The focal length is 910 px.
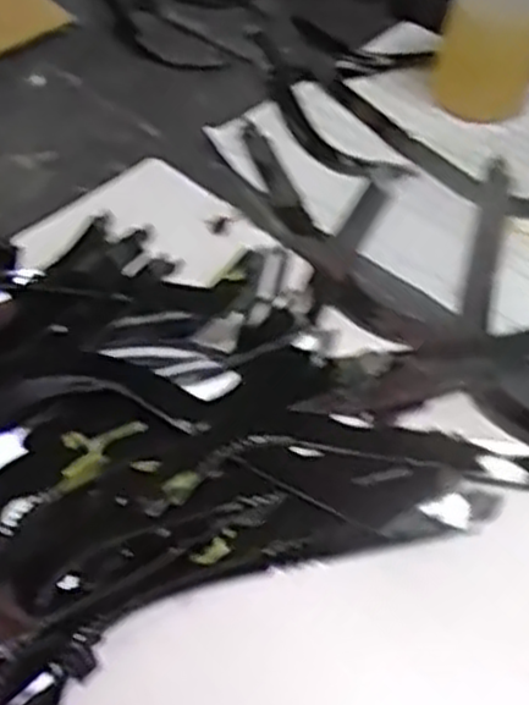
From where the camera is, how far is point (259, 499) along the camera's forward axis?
1.273 feet

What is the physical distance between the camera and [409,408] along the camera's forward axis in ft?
1.39

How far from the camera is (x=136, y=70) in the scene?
62.0 centimetres

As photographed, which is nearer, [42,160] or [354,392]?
[354,392]

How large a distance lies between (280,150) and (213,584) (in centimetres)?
28.1

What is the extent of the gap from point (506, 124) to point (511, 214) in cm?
9.2

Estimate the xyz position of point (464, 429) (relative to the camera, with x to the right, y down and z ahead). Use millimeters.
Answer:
(92, 35, 418)

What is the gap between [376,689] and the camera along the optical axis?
34.3 centimetres

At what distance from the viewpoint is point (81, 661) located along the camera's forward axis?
1.125 feet

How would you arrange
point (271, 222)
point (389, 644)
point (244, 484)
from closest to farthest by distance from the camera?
point (389, 644)
point (244, 484)
point (271, 222)

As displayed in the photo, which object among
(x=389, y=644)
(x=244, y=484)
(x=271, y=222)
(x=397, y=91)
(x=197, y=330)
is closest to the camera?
(x=389, y=644)

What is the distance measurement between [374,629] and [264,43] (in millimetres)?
439

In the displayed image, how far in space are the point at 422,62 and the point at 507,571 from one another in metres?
0.38

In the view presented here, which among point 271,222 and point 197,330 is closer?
point 197,330

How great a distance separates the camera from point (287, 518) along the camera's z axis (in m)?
0.38

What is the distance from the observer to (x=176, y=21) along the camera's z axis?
65.9 centimetres

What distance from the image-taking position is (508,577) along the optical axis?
0.37 m

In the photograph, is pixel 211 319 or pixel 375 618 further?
pixel 211 319

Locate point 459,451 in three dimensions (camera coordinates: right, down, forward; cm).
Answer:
(8.8, 4.4, 41.0)

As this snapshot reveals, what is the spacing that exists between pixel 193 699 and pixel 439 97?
0.41 metres

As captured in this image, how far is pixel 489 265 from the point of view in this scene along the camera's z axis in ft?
1.60

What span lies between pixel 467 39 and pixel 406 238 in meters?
0.15

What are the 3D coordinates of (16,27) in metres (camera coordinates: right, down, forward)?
(-0.169, -0.222, 0.625)
